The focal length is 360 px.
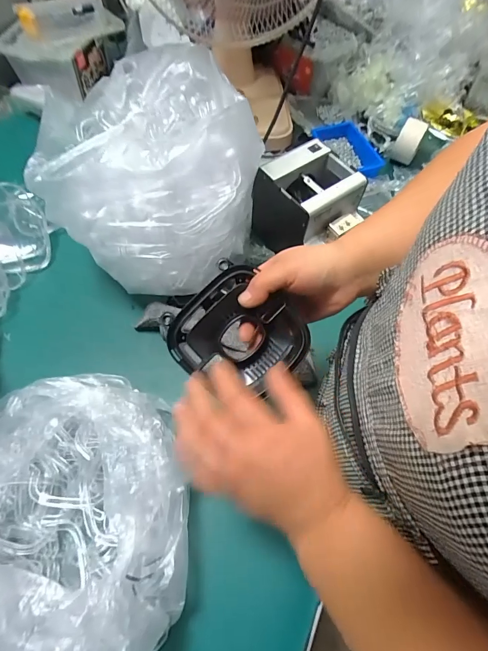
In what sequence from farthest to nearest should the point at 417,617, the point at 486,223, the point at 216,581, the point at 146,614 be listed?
1. the point at 216,581
2. the point at 146,614
3. the point at 417,617
4. the point at 486,223

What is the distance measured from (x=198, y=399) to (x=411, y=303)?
6.82 inches

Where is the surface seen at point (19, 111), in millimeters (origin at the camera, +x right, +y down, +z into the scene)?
(-496, -473, 788)

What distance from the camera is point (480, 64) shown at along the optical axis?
786 mm

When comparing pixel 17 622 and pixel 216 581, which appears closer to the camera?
pixel 17 622

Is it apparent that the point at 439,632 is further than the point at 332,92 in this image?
No

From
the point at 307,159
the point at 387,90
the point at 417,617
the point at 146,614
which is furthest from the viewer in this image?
the point at 387,90

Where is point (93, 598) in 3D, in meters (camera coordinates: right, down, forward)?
(-0.126, 0.228, 0.298)

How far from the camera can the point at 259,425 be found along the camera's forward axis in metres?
0.267

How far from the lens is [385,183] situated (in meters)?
0.740

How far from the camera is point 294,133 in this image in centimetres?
78.5

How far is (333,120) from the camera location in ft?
2.753

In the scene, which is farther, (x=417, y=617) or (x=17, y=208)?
(x=17, y=208)

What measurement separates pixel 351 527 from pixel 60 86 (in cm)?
96.6

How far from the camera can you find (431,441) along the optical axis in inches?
7.77

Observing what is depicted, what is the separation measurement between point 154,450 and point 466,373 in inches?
13.69

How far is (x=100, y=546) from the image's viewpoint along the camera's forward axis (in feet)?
1.403

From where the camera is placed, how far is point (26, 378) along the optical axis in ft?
1.794

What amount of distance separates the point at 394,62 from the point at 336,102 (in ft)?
0.454

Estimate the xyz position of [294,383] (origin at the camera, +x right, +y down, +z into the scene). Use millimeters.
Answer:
(44, 51, 309)

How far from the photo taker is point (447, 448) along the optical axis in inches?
7.29

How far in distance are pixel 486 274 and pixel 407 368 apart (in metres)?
0.074

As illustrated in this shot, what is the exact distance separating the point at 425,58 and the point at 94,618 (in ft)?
3.509
